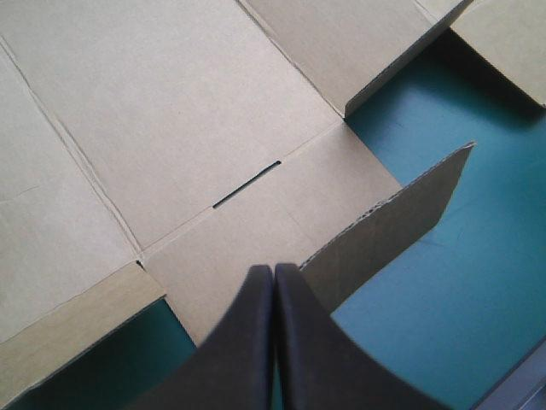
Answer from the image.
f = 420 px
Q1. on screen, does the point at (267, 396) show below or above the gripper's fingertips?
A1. Below

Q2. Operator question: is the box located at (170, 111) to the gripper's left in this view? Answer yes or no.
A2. Yes

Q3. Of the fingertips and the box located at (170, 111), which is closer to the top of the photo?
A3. The box located at (170, 111)

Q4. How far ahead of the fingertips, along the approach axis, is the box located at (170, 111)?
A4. 22.0 cm

